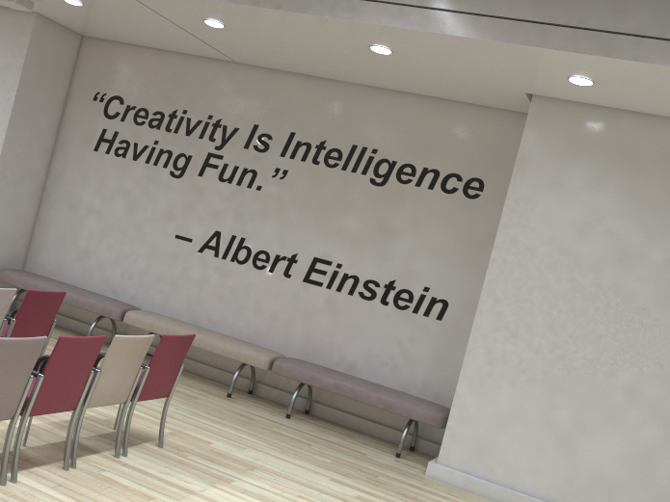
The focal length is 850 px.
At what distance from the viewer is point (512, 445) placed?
24.4 ft

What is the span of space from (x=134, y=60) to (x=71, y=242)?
2.33m

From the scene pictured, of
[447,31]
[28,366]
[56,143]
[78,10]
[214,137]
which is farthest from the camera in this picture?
[56,143]

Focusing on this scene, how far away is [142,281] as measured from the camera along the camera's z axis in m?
9.88

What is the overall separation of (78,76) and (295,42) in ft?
12.5

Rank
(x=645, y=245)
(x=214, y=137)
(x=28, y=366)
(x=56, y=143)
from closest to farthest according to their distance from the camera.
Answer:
(x=28, y=366) → (x=645, y=245) → (x=214, y=137) → (x=56, y=143)

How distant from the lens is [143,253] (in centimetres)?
991

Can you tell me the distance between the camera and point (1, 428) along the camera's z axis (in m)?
5.79

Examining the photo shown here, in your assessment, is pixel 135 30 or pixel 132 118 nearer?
pixel 135 30

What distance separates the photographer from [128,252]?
9.98m

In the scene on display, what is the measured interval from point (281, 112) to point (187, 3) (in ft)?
7.34

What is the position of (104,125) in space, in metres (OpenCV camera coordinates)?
(-2.79, -1.52, 10.25)

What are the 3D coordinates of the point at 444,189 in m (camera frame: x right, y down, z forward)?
(1.11, -0.63, 8.70)

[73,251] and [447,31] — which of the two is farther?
[73,251]

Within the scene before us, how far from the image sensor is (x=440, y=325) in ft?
28.2

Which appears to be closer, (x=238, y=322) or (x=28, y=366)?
(x=28, y=366)

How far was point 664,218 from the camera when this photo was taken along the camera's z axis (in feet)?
23.5

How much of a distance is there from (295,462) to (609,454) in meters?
2.60

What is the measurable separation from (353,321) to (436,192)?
5.21 feet

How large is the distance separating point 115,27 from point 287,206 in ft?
9.05

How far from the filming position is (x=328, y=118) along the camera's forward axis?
30.3 feet

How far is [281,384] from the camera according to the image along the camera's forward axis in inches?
361

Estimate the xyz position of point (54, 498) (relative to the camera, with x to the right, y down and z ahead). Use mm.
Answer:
(-1590, 1405, 4802)
